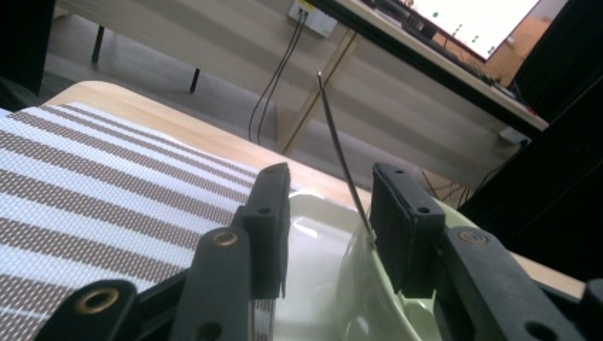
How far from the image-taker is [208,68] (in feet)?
3.943

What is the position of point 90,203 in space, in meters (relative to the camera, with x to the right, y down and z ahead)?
(-0.105, 0.017, 0.152)

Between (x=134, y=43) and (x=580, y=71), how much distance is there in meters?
2.272

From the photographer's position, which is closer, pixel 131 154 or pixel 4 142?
pixel 4 142

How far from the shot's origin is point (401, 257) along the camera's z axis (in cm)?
7.9

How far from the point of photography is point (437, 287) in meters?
0.075

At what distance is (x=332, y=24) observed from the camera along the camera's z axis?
1.122 metres

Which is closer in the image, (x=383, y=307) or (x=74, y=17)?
(x=383, y=307)

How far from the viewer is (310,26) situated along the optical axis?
1.122m

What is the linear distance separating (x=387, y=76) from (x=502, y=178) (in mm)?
617

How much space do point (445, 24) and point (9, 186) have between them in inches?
70.23

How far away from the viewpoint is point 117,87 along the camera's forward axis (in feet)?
0.869

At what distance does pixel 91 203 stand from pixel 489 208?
1.445m

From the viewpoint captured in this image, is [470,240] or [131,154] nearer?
[470,240]

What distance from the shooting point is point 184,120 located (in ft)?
0.907

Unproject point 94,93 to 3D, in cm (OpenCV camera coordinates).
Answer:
(-16.6, -6.2, 24.5)

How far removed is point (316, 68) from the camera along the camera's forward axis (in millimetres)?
1240

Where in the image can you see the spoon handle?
(344, 164)
